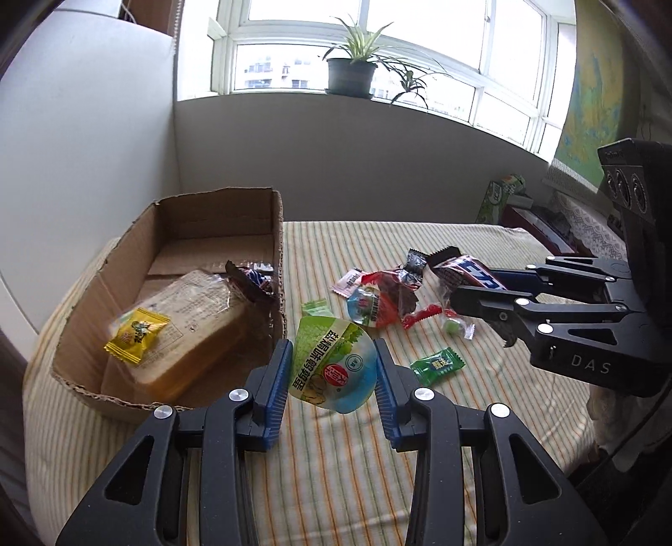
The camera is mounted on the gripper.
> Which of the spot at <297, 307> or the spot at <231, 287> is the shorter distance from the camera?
the spot at <231, 287>
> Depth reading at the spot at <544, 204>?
about 0.958 meters
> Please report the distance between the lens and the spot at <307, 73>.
about 1.067 meters
